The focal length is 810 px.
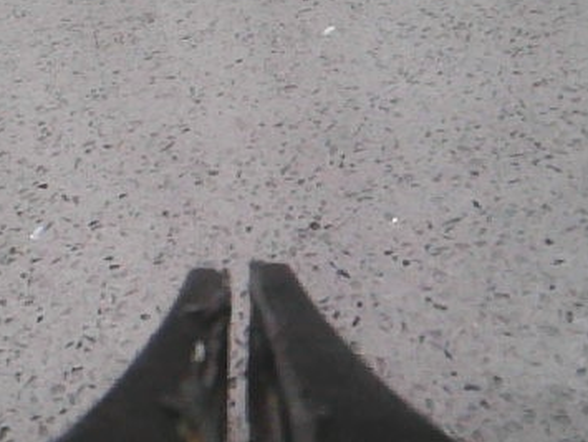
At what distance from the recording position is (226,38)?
271mm

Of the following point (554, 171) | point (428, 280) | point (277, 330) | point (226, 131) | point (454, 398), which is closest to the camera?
point (277, 330)

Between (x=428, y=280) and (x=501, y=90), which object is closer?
(x=428, y=280)

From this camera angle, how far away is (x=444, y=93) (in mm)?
236

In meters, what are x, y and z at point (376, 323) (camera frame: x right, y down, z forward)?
(0.017, 0.021, 0.175)

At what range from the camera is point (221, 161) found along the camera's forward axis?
0.220 metres

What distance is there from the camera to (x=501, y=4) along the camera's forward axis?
10.75 inches

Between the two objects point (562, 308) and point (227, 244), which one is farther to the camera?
point (227, 244)

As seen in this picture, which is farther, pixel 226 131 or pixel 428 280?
pixel 226 131

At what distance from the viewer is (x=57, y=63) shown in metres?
0.267

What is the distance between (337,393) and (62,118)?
0.598 ft

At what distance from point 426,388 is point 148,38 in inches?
6.52

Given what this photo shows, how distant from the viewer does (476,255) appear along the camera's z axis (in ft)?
0.614

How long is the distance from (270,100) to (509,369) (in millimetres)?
110

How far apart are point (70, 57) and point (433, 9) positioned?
124 mm

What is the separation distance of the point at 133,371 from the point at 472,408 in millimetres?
93

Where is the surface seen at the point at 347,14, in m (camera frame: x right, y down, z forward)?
(0.018, -0.071, 0.277)

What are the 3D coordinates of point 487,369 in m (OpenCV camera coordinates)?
(0.037, 0.028, 0.165)

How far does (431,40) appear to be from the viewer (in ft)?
0.850

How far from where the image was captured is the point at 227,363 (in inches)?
3.39

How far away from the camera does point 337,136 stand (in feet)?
0.737

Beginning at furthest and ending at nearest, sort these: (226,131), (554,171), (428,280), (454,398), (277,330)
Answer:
(226,131)
(554,171)
(428,280)
(454,398)
(277,330)

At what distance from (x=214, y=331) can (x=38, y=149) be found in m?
0.155
